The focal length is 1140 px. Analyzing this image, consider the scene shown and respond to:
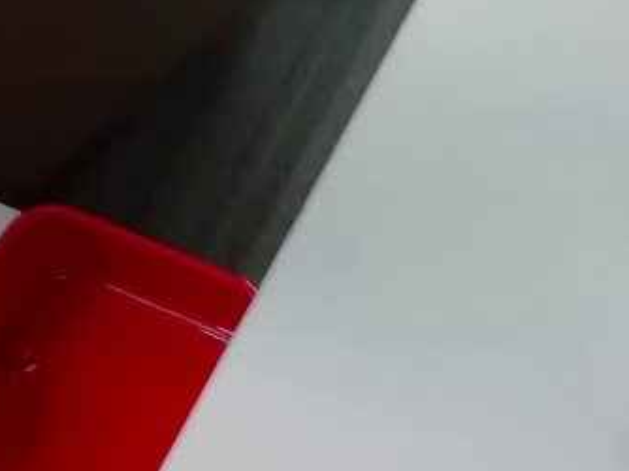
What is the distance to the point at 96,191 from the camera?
117.5cm

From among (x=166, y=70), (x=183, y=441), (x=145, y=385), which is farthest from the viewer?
(x=166, y=70)

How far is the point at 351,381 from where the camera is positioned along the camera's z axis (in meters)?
0.213

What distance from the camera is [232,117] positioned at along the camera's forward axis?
1203 millimetres

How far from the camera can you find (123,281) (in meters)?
0.769

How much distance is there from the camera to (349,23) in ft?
4.126

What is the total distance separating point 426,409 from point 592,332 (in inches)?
1.41

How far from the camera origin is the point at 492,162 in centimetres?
23.3

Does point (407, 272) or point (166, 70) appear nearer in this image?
point (407, 272)

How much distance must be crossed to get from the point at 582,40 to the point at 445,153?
0.042 meters

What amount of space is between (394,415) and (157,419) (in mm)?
539

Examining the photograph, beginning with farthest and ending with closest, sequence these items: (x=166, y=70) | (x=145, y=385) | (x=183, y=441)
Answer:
(x=166, y=70)
(x=145, y=385)
(x=183, y=441)

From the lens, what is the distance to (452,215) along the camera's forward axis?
22.8 cm

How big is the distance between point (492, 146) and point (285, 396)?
0.223 ft

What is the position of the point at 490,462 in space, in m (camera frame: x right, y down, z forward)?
(0.032, 0.041, 0.205)

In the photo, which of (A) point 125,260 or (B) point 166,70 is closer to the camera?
(A) point 125,260

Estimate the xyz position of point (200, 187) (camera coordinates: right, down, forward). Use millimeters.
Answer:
(-115, -49, 1172)

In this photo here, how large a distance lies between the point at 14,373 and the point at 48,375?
2.1cm

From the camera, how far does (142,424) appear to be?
0.728 meters

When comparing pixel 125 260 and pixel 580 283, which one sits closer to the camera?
pixel 580 283

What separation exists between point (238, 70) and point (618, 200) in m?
1.022

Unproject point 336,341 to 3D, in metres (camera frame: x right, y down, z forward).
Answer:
(0.004, 0.020, 0.217)

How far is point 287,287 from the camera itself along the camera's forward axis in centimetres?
22.2
